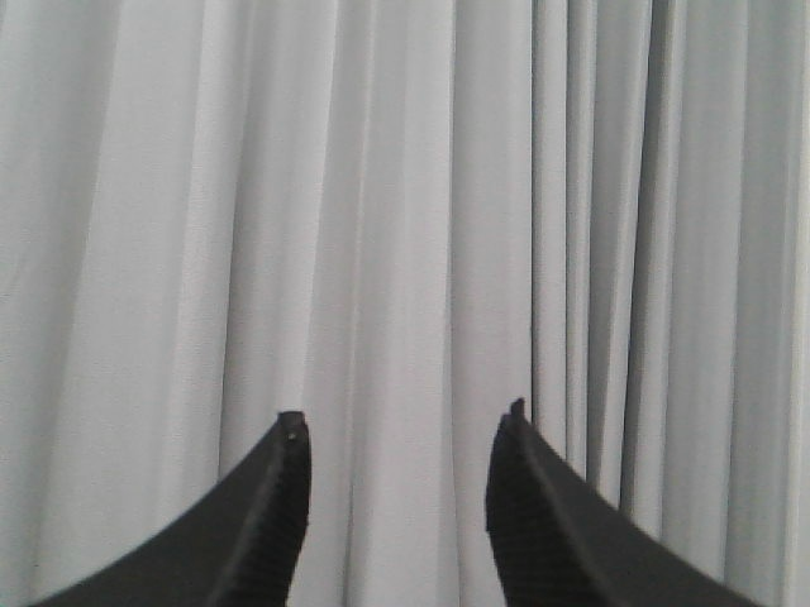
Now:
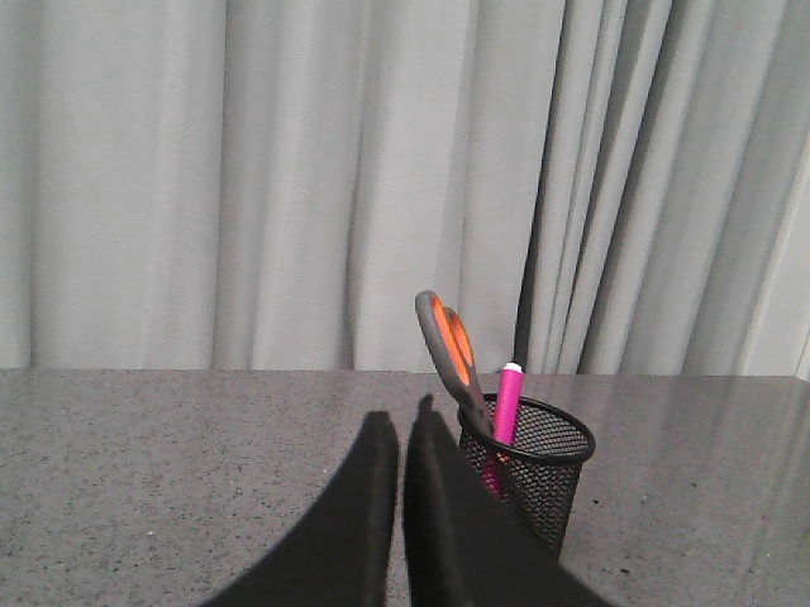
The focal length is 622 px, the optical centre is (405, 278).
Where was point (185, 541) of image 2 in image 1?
out of view
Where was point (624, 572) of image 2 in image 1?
out of view
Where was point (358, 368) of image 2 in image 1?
out of view
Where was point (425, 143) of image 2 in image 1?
[413, 513]
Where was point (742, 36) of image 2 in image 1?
[700, 367]
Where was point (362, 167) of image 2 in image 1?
[353, 539]
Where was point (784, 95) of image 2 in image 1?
[754, 410]
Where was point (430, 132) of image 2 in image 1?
[417, 502]
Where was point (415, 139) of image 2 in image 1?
[403, 510]
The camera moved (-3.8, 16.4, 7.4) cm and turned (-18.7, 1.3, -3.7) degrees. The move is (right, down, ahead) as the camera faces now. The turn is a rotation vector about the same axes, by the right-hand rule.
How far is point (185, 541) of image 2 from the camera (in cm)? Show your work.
In image 1: out of view, so can't triangulate
Estimated depth ≈ 38.8 cm
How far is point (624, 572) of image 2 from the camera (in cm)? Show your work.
In image 1: out of view, so can't triangulate
Estimated depth ≈ 43.0 cm
